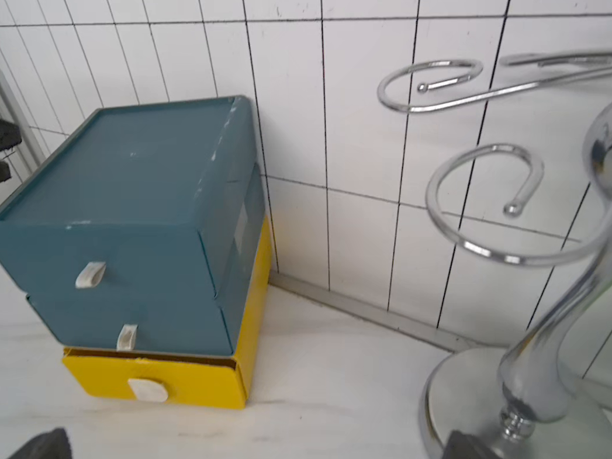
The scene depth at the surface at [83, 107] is 556 millimeters.
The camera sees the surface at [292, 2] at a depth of 349 millimeters.
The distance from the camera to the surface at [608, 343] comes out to 388 millimeters.
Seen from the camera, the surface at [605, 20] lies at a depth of 281 millimeters.
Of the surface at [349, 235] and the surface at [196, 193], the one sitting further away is the surface at [349, 235].
